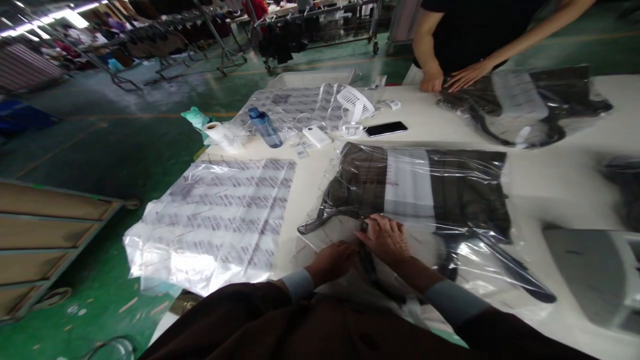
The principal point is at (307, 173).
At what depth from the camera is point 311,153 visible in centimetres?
65.4

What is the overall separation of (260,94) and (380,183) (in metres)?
1.055

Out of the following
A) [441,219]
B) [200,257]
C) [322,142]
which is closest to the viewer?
[441,219]

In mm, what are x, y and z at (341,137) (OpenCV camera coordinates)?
(152, -212, 687)

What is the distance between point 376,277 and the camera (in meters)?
0.354

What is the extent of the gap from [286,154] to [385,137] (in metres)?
0.421

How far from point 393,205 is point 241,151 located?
67.1 cm

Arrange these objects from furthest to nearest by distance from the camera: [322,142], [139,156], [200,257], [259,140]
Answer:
1. [139,156]
2. [259,140]
3. [322,142]
4. [200,257]

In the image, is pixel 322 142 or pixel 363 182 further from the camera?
pixel 322 142

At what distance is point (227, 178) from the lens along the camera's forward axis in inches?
25.19

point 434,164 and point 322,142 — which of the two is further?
point 322,142

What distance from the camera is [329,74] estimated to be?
1542 millimetres

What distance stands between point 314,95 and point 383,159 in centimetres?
71.2

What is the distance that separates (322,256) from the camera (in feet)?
1.156

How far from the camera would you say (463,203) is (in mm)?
412

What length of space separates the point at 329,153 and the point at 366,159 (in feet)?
0.532

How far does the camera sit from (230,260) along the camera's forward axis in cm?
44.5

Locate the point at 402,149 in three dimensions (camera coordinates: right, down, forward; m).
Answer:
(0.333, -0.114, 0.544)

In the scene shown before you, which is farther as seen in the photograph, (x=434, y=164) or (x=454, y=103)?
(x=454, y=103)

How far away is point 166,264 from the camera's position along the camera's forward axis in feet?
1.635

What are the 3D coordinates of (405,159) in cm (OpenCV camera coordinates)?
(31.1, -5.8, 49.1)

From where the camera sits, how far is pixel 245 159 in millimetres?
692

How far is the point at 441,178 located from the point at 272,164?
57.9cm
